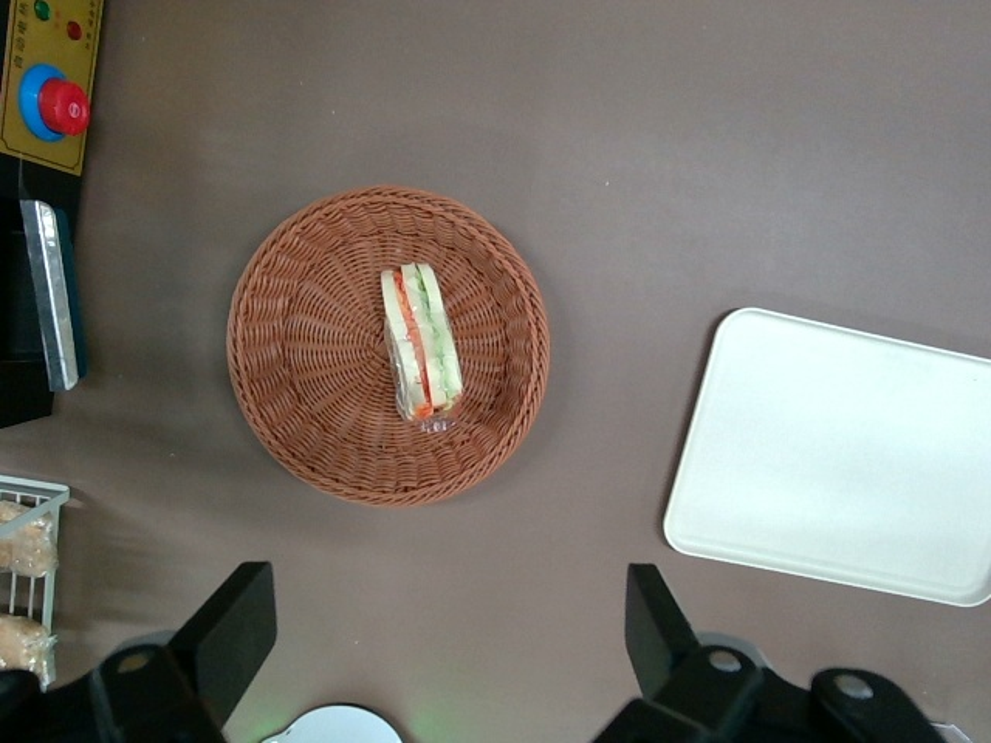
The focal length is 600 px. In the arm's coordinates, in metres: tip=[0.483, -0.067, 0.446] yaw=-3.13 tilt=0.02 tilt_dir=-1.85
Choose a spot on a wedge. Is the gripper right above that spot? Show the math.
Wedge: pixel (421, 342)
Going straight down, the gripper lands at: (482, 368)
Offset right in the picture: about -0.051 m
Offset up in the picture: about 0.033 m
Picture right, in the arm's axes = (cos(yaw), sin(yaw)) = (cos(-3.13), sin(-3.13)) = (-1.000, -0.012)
Picture up, in the arm's axes = (-sin(yaw), cos(yaw)) = (0.012, -1.000)
Move = offset right * picture right + offset up * picture up = -0.051 * (-1.000, -0.012) + 0.033 * (0.012, -1.000) = (0.051, -0.032) m
New position = tip + move = (0.483, -0.067) + (0.051, -0.032) = (0.534, -0.099) m
Distance to move = sqrt(0.051^2 + (-0.032)^2) = 0.060 m
Lined up (within 0.02 m)? 0.060 >= 0.02, so no
